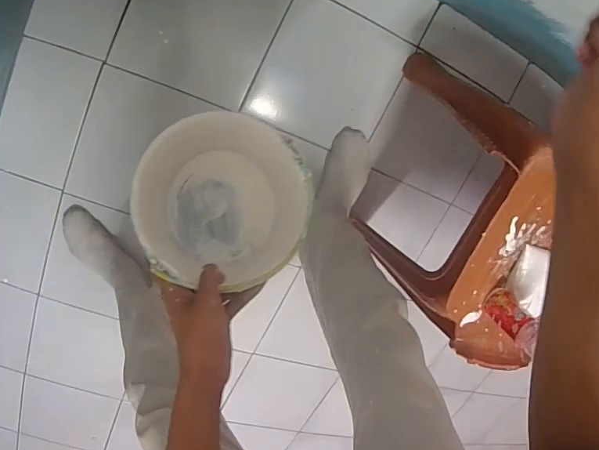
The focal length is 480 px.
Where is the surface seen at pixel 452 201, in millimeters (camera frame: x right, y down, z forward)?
(383, -58, 1162)

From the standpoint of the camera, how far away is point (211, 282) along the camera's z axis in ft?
1.481

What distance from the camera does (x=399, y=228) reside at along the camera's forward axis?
1.145 m

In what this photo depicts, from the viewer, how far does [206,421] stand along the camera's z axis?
0.404 meters

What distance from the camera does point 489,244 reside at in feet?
2.430

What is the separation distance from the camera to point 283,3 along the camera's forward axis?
2.839 feet

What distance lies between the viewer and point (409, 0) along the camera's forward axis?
908 mm

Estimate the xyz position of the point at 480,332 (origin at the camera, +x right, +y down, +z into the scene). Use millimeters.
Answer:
(335, 198, 835)

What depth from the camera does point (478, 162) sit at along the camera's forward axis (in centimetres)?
114.4

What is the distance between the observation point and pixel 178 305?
1.457ft

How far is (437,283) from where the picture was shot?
794mm
